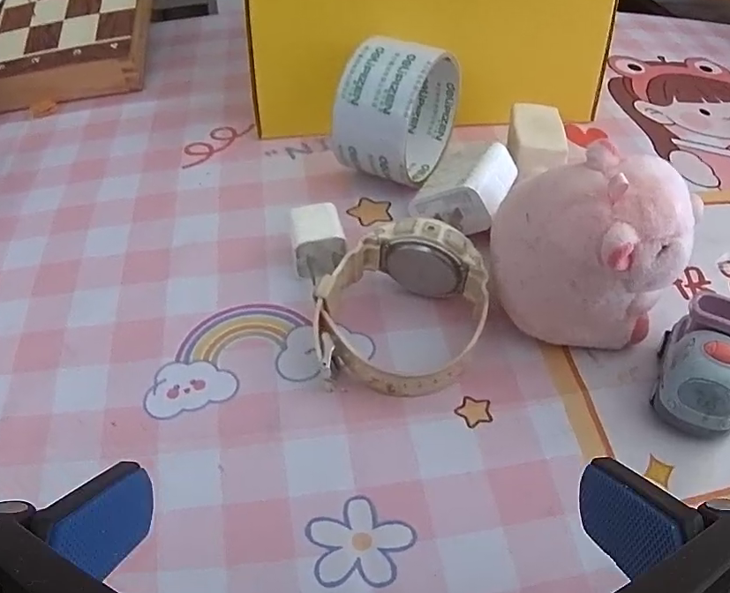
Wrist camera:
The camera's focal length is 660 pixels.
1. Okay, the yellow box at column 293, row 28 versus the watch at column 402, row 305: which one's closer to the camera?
The watch.
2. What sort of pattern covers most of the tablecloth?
It has a pink and white checked pattern with cartoon drawings on it.
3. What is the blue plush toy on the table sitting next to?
The plush toy is pink, not blue; it's beside the cream watch and a white plug.
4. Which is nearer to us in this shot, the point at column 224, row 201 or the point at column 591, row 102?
The point at column 224, row 201.
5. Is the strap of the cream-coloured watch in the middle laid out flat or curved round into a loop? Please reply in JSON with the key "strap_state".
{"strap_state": "curved into a loop"}
